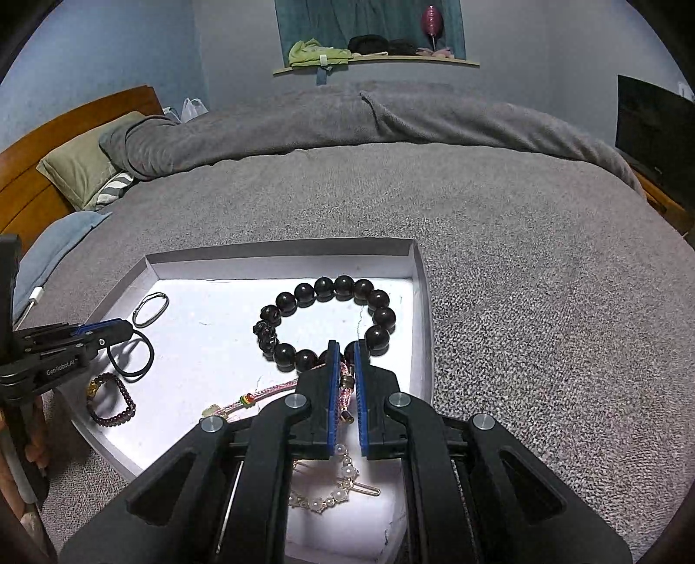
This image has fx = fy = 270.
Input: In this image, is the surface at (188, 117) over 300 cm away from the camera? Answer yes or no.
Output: No
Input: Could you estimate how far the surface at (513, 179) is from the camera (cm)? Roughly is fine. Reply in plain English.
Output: The depth of the surface at (513, 179) is 33 cm.
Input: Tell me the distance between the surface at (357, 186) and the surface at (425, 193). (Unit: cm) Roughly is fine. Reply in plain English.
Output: Measured point to point, the surface at (357, 186) and the surface at (425, 193) are 10 cm apart.
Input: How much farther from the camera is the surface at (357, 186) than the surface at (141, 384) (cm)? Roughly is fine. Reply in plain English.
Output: Relative to the surface at (141, 384), the surface at (357, 186) is further back by 20 cm.
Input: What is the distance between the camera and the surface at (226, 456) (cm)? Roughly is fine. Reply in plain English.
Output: From the viewpoint of this photo, the surface at (226, 456) is 5 cm away.
